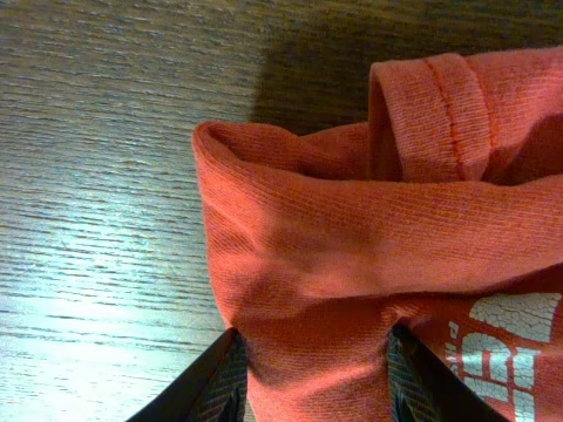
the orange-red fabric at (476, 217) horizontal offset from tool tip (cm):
right 3.0
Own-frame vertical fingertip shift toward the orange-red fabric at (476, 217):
up
